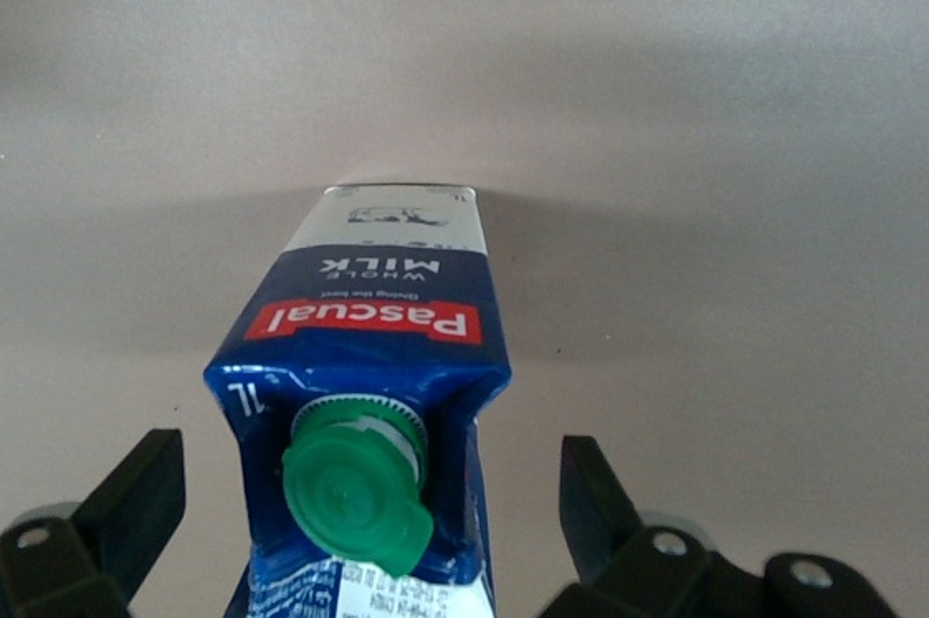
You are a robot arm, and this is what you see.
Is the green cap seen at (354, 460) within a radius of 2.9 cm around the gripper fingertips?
no

